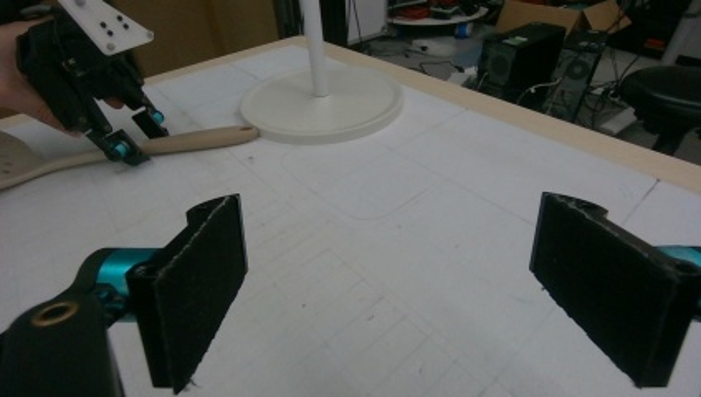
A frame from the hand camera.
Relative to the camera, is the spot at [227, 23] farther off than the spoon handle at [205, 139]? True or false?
true
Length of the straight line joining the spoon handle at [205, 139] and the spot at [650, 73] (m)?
1.155 m
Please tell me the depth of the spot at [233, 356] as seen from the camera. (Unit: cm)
21.1 cm
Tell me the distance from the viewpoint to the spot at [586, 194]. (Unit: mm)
302 mm
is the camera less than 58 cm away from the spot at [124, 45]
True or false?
true
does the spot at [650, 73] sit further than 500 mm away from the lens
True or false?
true
